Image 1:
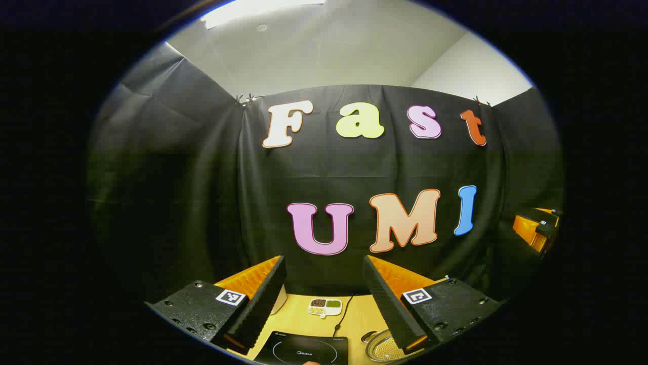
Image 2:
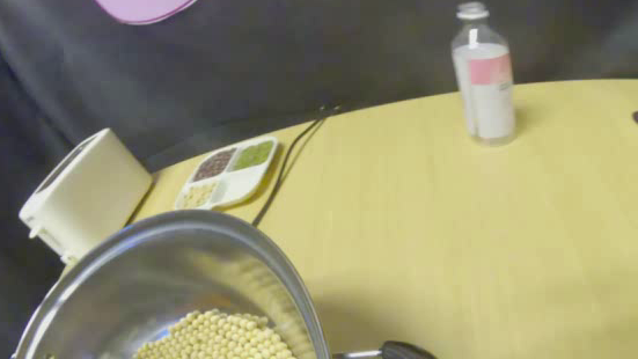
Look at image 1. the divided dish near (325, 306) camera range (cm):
54.5
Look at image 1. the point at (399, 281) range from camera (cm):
9.4
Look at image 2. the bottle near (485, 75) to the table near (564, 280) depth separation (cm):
12.8
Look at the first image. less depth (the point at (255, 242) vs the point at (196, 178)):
point at (196, 178)
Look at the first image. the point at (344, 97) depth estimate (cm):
84.6
